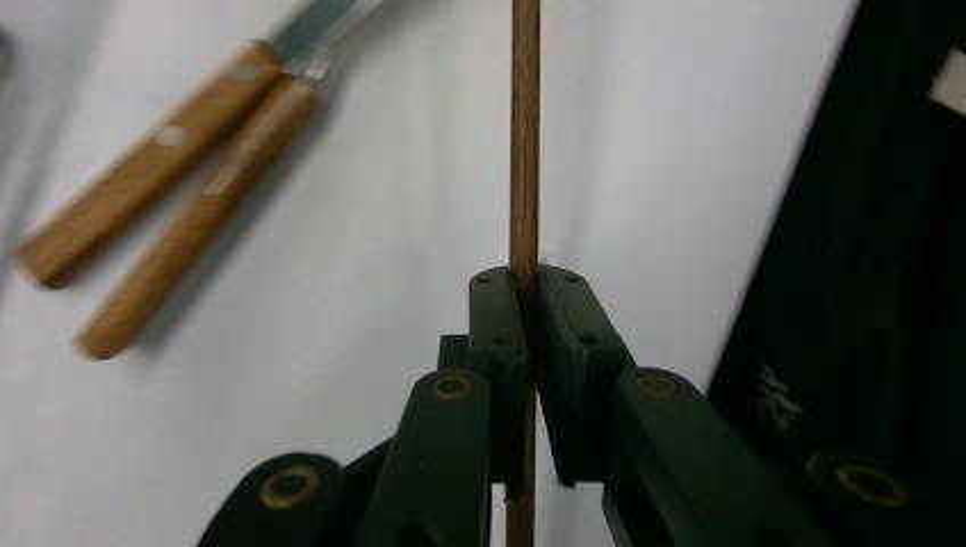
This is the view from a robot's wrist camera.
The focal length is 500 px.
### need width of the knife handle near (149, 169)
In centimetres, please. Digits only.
1.5

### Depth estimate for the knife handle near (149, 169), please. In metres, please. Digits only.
0.144

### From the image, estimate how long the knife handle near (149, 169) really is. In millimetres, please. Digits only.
98

